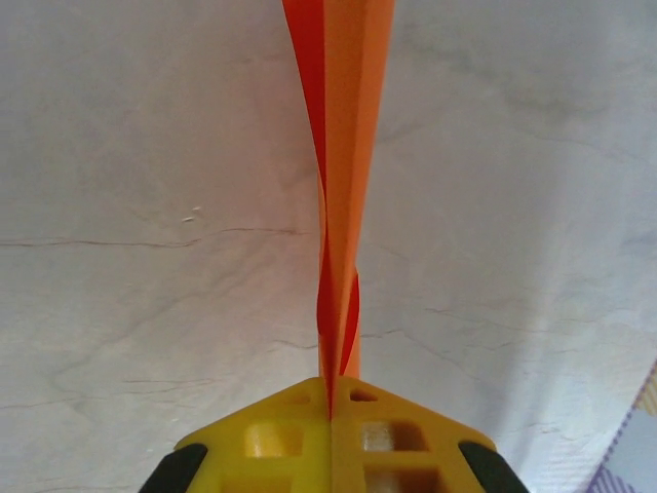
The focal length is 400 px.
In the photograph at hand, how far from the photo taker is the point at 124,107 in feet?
0.348

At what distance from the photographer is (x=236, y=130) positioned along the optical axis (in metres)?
0.123

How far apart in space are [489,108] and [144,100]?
140 mm

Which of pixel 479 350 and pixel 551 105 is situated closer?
pixel 551 105

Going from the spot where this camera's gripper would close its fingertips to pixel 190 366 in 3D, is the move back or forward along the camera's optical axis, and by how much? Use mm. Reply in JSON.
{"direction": "forward", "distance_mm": 50}

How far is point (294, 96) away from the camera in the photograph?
0.423 feet

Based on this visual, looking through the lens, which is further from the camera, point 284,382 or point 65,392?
point 284,382

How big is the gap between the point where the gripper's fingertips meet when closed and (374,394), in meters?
0.016

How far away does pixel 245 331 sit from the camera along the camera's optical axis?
5.90 inches

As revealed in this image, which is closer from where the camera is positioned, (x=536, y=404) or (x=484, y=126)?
(x=484, y=126)

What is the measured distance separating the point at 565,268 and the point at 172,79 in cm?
25.7

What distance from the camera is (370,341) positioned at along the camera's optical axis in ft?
0.614

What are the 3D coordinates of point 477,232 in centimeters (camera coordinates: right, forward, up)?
(7.7, 20.1, 0.8)

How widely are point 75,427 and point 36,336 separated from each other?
36 mm

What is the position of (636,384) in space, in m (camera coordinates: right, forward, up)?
(0.341, 0.435, -0.149)

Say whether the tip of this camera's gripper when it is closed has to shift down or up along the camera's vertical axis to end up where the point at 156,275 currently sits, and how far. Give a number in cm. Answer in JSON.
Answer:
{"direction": "up", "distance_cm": 2.6}

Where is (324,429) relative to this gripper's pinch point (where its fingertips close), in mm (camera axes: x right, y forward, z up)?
(-1, -25, 4)

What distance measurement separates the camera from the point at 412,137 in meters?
0.159

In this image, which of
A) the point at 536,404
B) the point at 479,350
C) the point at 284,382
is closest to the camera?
the point at 284,382

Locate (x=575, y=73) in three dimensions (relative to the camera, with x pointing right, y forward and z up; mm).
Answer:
(125, 198, 87)

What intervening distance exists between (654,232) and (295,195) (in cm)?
32.6

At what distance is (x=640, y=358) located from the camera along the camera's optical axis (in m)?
0.409

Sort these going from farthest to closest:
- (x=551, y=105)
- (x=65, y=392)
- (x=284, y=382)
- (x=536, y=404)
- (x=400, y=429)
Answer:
(x=536, y=404) → (x=551, y=105) → (x=284, y=382) → (x=65, y=392) → (x=400, y=429)

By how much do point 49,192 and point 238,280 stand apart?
6.2 centimetres

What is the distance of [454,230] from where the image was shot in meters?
0.191

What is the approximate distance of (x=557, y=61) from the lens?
18.8 centimetres

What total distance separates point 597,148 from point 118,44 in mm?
249
